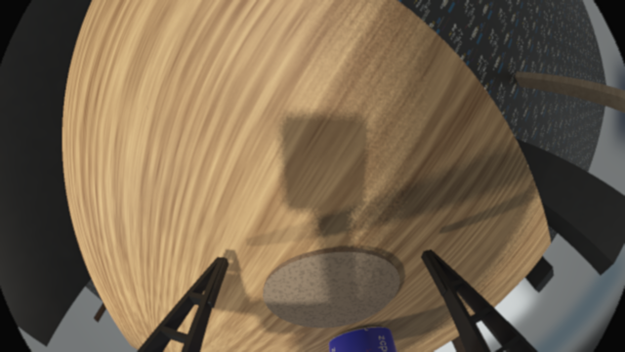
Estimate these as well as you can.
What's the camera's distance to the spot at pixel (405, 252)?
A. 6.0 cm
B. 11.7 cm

B

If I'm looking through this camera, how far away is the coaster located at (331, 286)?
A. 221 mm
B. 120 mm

B

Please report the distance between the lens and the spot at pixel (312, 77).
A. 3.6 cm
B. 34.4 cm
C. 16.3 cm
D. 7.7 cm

D

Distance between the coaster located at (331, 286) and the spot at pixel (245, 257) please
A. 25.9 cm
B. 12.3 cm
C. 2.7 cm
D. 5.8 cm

D

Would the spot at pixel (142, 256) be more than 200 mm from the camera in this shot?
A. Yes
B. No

B

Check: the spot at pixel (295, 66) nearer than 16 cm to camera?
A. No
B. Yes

B

